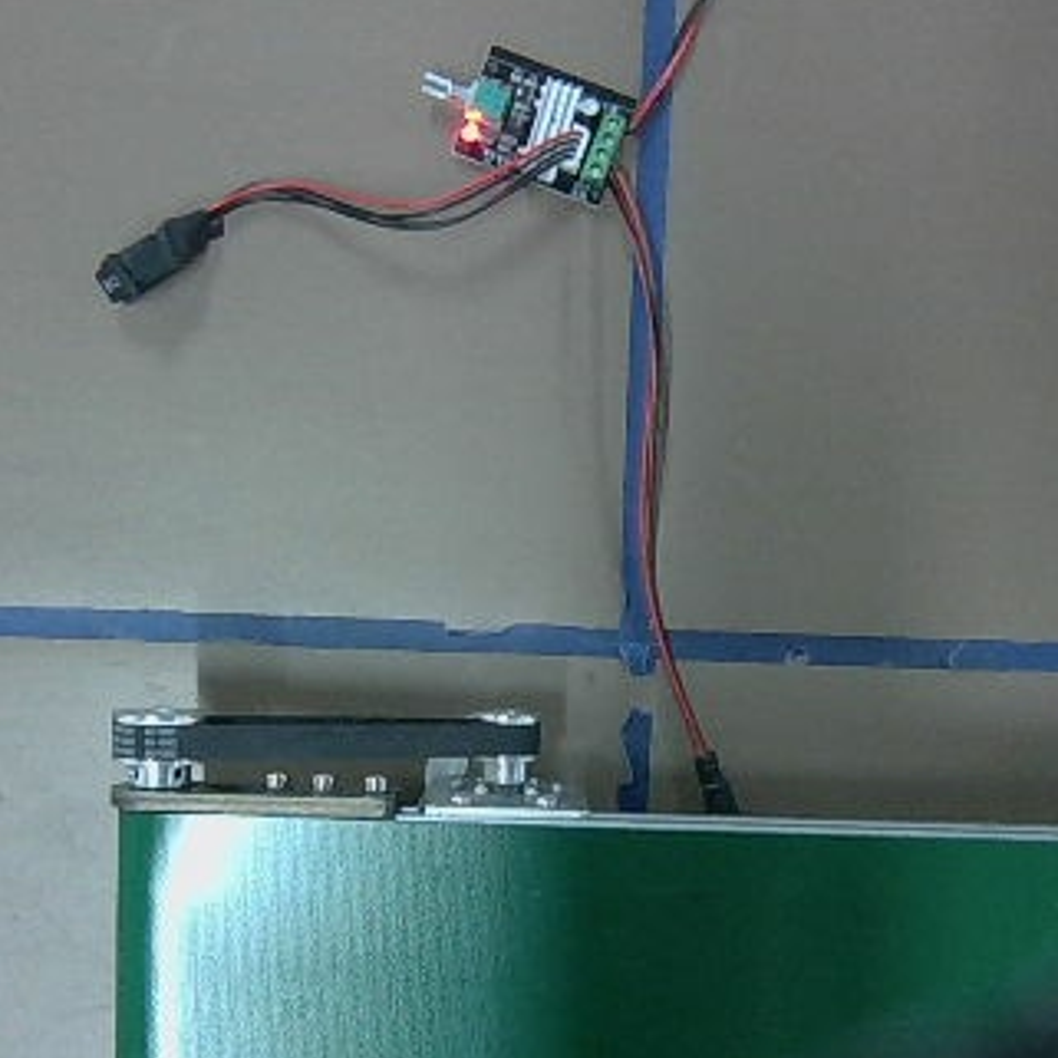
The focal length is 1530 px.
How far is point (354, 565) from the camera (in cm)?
49.9
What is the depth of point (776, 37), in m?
0.487
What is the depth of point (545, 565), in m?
0.499
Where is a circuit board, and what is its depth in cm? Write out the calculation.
Position in the image: (525, 103)
Opposite edges: (454, 93), (618, 153)
Span in the image = √((618 − 454)² + (153 − 93)²) = 175 px
Real span ≈ 5.6 cm
Distance from the camera = focal length × real span ÷ span in the image = 1530 × 5.6 ÷ 175 = 49.0 cm
